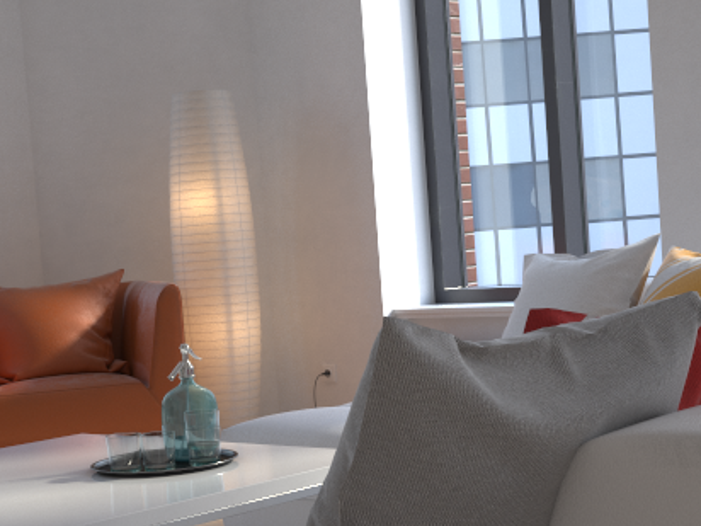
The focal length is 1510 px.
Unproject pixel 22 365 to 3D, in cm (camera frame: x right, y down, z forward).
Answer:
(-122, 38, 555)

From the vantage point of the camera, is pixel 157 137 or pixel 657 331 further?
pixel 157 137

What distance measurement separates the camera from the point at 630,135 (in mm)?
5934

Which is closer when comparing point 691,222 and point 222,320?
point 691,222

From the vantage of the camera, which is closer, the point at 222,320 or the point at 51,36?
the point at 222,320

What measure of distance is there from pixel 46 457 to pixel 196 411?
1.66 feet

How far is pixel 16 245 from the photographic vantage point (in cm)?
649

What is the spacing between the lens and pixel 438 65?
6452 mm

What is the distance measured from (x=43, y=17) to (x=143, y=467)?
370cm

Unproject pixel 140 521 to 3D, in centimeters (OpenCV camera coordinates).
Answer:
(-39, 48, 277)

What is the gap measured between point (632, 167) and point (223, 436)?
2.40 meters

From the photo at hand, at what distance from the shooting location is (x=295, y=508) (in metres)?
4.02

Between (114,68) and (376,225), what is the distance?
139 centimetres

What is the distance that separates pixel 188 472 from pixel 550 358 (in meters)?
1.82

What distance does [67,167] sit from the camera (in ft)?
21.6

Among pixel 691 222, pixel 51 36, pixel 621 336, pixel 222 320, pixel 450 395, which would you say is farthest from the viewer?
pixel 51 36

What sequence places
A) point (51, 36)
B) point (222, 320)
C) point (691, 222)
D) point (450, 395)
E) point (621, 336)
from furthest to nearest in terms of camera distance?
point (51, 36), point (222, 320), point (691, 222), point (621, 336), point (450, 395)

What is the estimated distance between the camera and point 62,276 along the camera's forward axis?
6.59 metres

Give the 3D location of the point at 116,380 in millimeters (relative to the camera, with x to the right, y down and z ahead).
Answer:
(-850, 426, 5429)

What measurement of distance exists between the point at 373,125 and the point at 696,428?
16.0ft

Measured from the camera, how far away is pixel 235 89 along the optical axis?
261 inches

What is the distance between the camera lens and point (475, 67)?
640 centimetres

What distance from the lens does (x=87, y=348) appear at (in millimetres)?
5646
